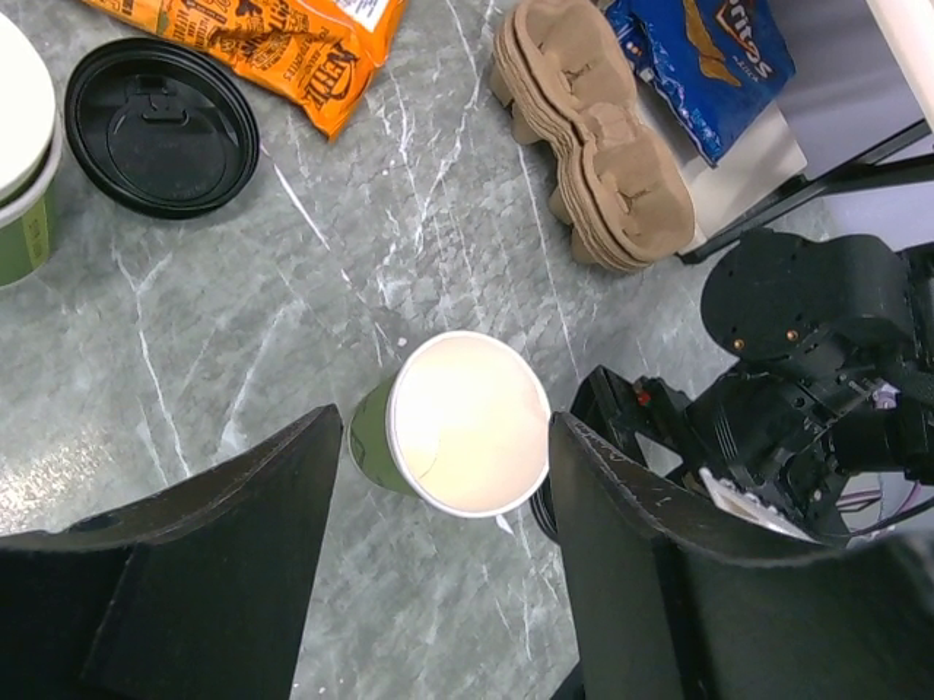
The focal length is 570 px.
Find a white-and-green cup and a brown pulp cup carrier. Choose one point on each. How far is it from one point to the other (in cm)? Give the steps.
White-and-green cup: at (448, 433), depth ~ 30.7 cm
Brown pulp cup carrier: at (569, 105), depth ~ 41.7 cm
Difference in the image plane ~ 24.1 cm
Depth difference = 41.7 - 30.7 = 11.0 cm
Straight-line distance = sqrt(difference in the image plane**2 + depth difference**2) = sqrt(24.1**2 + 11.0**2) = 26.5 cm
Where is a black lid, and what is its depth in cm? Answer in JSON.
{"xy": [164, 131], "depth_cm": 30.9}
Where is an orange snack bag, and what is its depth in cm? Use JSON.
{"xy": [315, 51], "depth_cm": 36.8}
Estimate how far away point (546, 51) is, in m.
0.446
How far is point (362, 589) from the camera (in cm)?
33.7
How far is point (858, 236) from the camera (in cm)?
22.3
